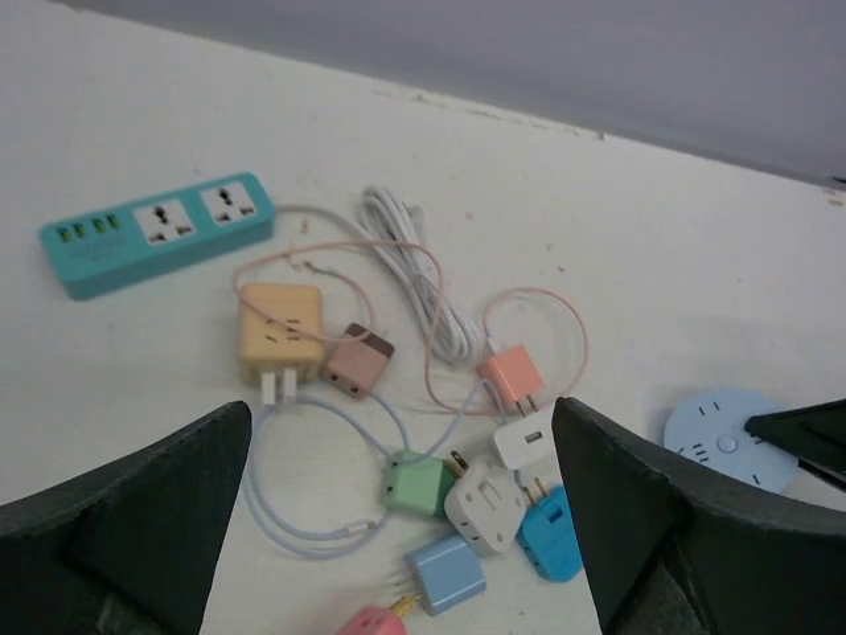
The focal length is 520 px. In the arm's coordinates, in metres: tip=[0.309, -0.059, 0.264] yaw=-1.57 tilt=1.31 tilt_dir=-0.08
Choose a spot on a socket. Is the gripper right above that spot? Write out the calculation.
Socket: at (107, 250)
Where the gripper would land: (318, 506)
Error right in the image ≈ -0.165 m
Error up in the image ≈ 0.160 m
Image right, in the arm's axes = (cos(yaw), sin(yaw)) = (cos(-1.57), sin(-1.57)) = (0.001, -1.000)
Image up, in the arm's axes = (-sin(yaw), cos(yaw)) = (1.000, 0.001)
Move = error right × image right + error up × image up = -0.165 × (0.001, -1.000) + 0.160 × (1.000, 0.001) = (0.160, 0.165) m
Goal = tip + move = (0.309, -0.059) + (0.160, 0.165) = (0.469, 0.106) m
Length of the move = √(0.160² + 0.165²) = 0.230 m
Lined up (within 0.02 m)? 0.230 ≥ 0.02, so no
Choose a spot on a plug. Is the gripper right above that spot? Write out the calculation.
Plug: at (485, 508)
Where the gripper would land: (318, 506)
Error right in the image ≈ 0.113 m
Error up in the image ≈ -0.002 m
Image right, in the arm's axes = (cos(yaw), sin(yaw)) = (cos(-1.57), sin(-1.57)) = (0.001, -1.000)
Image up, in the arm's axes = (-sin(yaw), cos(yaw)) = (1.000, 0.001)
Move = error right × image right + error up × image up = 0.113 × (0.001, -1.000) + (-0.002) × (1.000, 0.001) = (-0.002, -0.113) m
Goal = tip + move = (0.309, -0.059) + (-0.002, -0.113) = (0.307, -0.172) m
Length of the move = √((-0.002)² + (-0.113)²) = 0.113 m
Lined up (within 0.02 m)? 0.113 ≥ 0.02, so no
